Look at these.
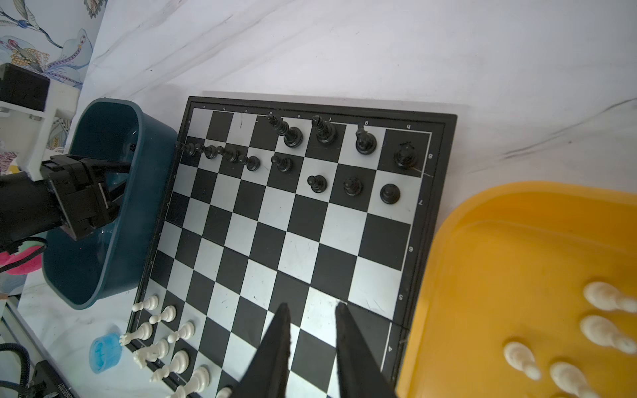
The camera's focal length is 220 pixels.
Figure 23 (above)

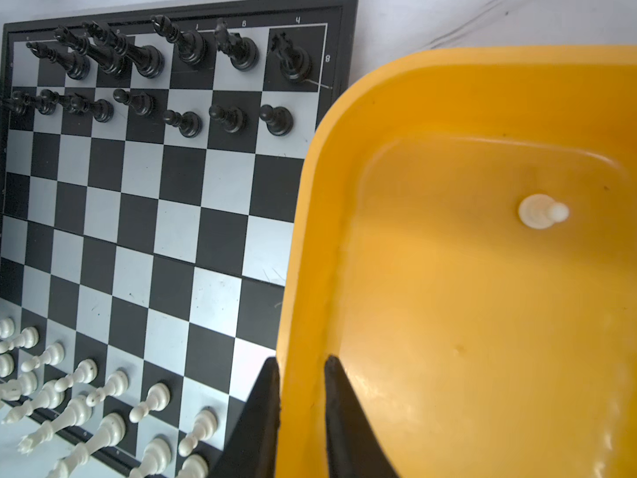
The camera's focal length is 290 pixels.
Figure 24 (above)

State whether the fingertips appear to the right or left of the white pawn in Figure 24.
right
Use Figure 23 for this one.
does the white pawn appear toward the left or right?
right
